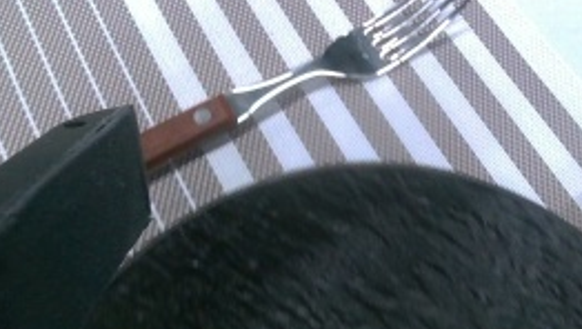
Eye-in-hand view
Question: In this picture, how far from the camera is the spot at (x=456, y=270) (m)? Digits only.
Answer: 0.150

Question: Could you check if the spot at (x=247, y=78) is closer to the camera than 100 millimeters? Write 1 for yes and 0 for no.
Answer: 0

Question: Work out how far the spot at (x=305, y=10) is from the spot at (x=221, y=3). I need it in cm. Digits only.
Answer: 3.6

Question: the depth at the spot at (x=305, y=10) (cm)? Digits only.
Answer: 20.8

